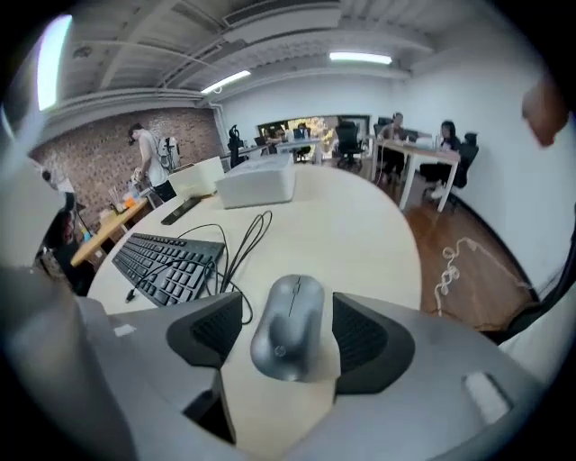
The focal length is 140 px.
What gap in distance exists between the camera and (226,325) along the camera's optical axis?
68mm

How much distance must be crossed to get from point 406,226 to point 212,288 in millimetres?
326

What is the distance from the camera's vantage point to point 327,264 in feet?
0.569

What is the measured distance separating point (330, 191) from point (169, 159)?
3.749 meters

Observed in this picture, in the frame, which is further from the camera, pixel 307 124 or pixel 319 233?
pixel 307 124

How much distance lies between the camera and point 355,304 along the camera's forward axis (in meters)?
0.066

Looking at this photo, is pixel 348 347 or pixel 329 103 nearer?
pixel 348 347

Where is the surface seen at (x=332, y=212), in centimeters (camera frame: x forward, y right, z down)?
(26.5, 9.3, -3.0)

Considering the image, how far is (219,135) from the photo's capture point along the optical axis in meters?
3.855

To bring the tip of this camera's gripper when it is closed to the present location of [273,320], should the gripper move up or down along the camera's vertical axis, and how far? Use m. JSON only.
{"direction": "down", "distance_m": 0.026}

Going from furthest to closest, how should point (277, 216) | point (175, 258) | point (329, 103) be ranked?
point (329, 103) → point (277, 216) → point (175, 258)

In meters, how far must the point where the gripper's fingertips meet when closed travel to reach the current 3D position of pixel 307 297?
0.031

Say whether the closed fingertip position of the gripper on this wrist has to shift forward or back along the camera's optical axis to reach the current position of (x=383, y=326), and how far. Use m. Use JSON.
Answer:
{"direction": "back", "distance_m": 0.063}

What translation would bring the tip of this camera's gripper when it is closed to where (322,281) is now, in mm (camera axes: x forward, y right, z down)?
(49, 51, 12)

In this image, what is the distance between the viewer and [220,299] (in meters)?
0.071

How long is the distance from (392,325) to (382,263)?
14.3 cm

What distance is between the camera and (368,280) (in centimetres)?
14.4

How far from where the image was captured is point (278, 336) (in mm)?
89

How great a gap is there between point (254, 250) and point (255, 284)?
0.205 ft

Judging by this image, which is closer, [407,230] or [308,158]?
[407,230]

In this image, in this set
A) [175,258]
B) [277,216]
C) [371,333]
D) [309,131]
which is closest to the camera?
[371,333]

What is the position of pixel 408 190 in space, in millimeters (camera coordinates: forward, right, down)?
(1262, 1437, -440)

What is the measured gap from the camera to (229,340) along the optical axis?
70mm

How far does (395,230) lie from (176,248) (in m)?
0.387

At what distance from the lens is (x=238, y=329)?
8.0 centimetres

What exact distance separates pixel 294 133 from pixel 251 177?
2.749 meters

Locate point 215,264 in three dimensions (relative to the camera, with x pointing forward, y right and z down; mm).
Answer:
(168, -96, 49)
